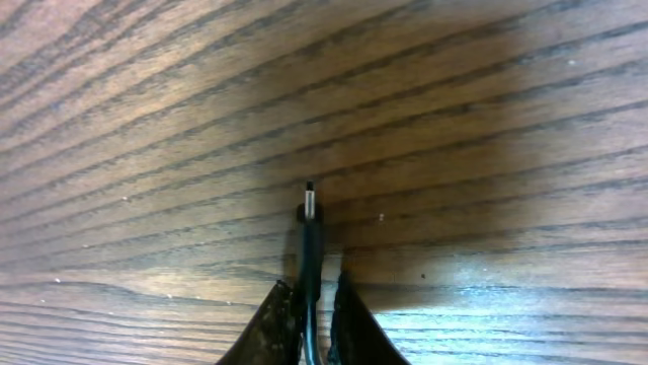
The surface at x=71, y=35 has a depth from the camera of 9 cm.
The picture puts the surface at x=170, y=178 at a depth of 10 cm.
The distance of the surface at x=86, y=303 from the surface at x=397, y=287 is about 13 cm.
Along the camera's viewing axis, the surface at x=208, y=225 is 10 cm out.
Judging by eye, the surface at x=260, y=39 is 8 cm from the camera.
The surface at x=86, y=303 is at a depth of 13 cm.
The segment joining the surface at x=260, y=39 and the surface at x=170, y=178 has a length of 5 cm.
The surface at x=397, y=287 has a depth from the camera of 9 cm.
